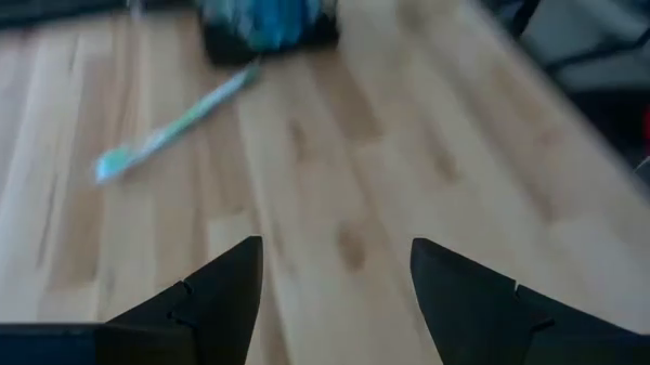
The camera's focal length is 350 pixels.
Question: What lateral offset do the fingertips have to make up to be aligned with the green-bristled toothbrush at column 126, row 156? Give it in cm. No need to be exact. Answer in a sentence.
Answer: Taken left-right from the claw, the green-bristled toothbrush at column 126, row 156 is located 18 centimeters to the left.

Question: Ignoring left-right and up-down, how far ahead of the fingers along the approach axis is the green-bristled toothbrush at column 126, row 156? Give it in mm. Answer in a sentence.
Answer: Moving straight along its axis, the tool tip reaches the level of the green-bristled toothbrush at column 126, row 156 after 226 millimeters.

